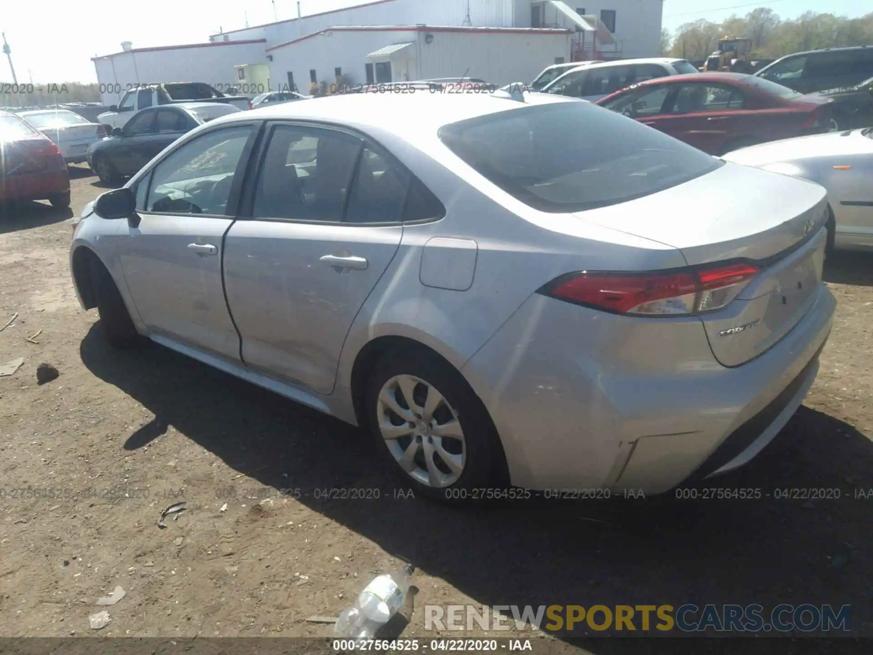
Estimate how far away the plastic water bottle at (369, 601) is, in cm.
236.7
